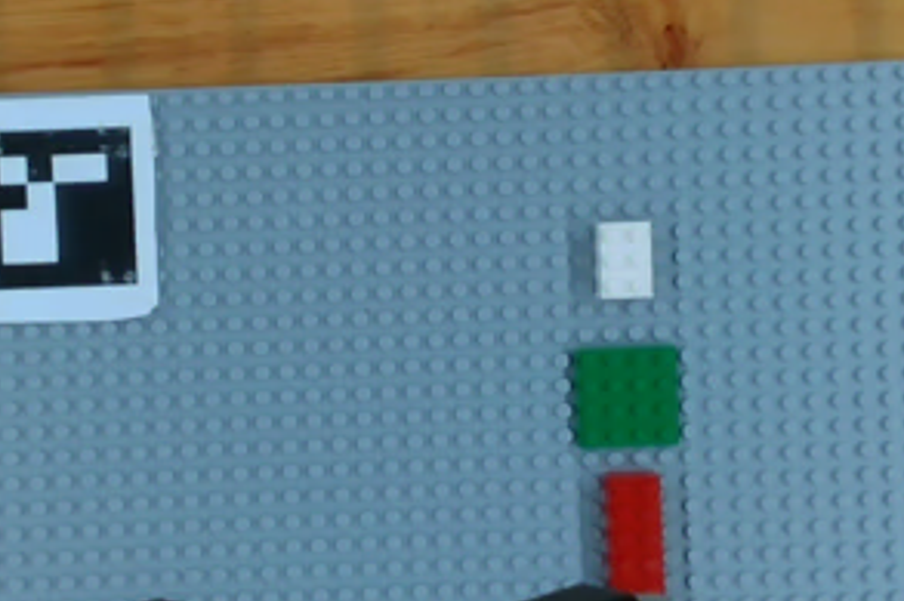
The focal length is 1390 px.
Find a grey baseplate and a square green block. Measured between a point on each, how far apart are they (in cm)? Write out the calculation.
Grey baseplate: at (279, 451), depth ≈ 44.3 cm
Square green block: at (627, 374), depth ≈ 44.2 cm
Offset across the image ≈ 11.3 cm
Depth offset = 44.3 - 44.2 = 0.1 cm
Straight-line distance = sqrt(offset across the image^2 + depth offset^2) = sqrt(11.3^2 + 0.1^2) = 11.3 cm
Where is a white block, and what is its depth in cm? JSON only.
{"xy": [621, 235], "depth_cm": 43.5}
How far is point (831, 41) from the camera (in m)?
0.446
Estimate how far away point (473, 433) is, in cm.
44.4
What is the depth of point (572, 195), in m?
0.444
